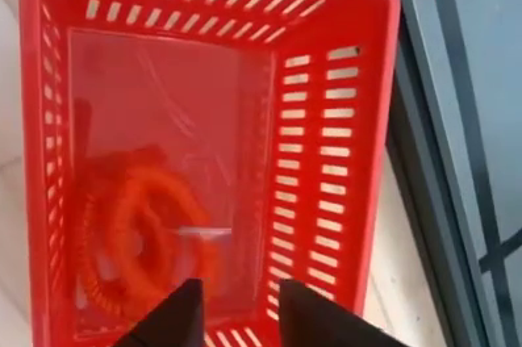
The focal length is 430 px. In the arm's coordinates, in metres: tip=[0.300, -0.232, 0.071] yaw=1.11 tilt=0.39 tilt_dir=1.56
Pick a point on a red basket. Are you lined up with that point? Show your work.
Red basket: pixel (226, 72)
Going straight down, the gripper lands at: (169, 232)
Offset right in the picture ≈ 0.026 m
Offset up in the picture ≈ 0.065 m
Picture right, in the arm's axes = (cos(yaw), sin(yaw)) = (cos(1.11), sin(1.11)) = (0.445, 0.896)
Picture up, in the arm's axes = (-sin(yaw), cos(yaw)) = (-0.896, 0.445)
Move = offset right × picture right + offset up × picture up = 0.026 × (0.445, 0.896) + 0.065 × (-0.896, 0.445) = (-0.047, 0.052) m
Target = tip + move = (0.300, -0.232) + (-0.047, 0.052) = (0.253, -0.180) m
Distance to move = √((-0.047)² + 0.052²) = 0.070 m
Lined up (within 0.02 m)? 0.070 ≥ 0.02, so no
